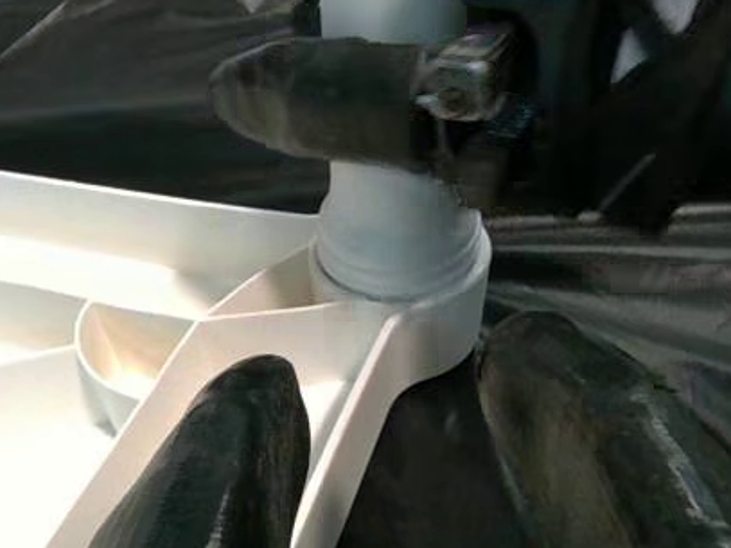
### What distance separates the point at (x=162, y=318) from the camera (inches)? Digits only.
7.5

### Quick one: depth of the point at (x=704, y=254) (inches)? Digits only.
9.4

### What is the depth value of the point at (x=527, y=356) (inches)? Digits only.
3.4

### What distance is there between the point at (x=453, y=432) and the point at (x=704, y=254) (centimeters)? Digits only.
10.6

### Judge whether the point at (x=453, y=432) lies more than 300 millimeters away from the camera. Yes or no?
No

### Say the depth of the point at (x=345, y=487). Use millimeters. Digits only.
166

